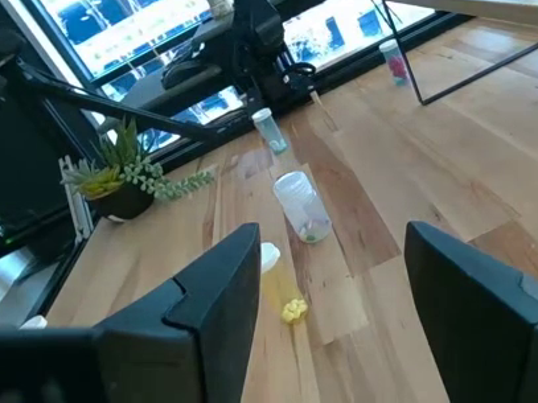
Give the two-axis move, ignoring depth, that centers the gripper on the round white cap @ (271, 253). Roughly is fine.
0.03 meters to the left and 0.11 meters down, then it's aligned.

Find the depth of the round white cap @ (271, 253). Roughly is fine.
Roughly 0.30 meters.

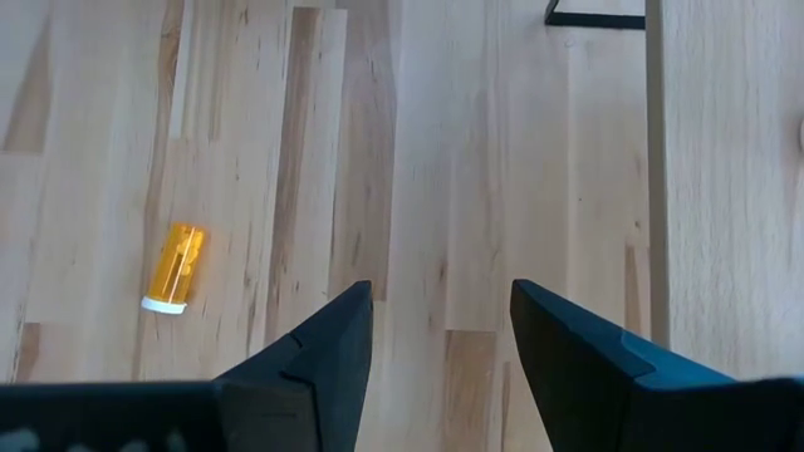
Give the two-axis move, ignoring depth, that centers the gripper on the white cap @ (166, 308). Roughly is fine.
0.18 meters to the left and 0.10 meters down, then it's aligned.

Find the depth of the white cap @ (166, 308). Roughly is fine.
Roughly 0.28 meters.

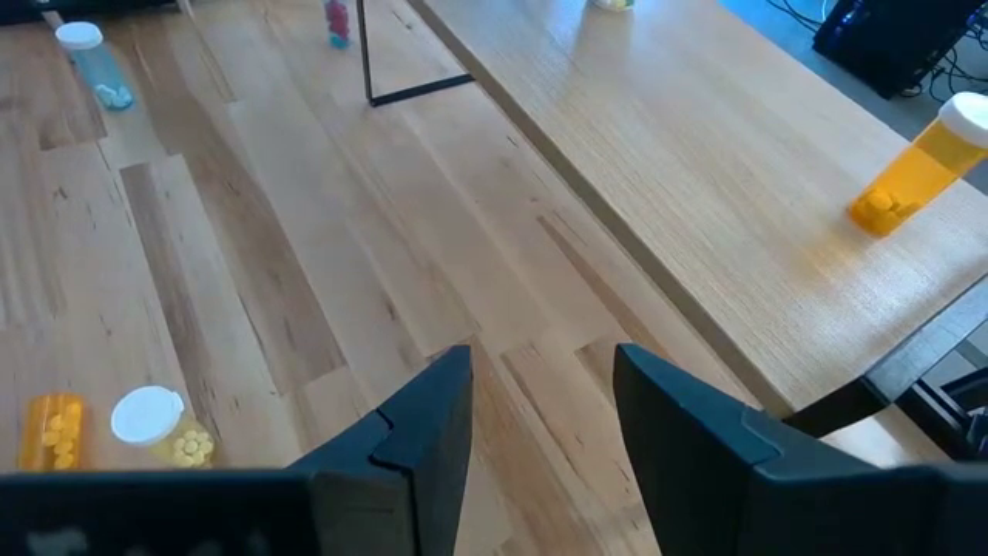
Give the two-axis move, ignoring depth, that centers the gripper on the round white cap @ (148, 410). Roughly is fine.
0.17 meters to the left and 0.08 meters down, then it's aligned.

Find the depth of the orange medicine bottle @ (948, 149). Roughly is fine.
Roughly 0.20 meters.

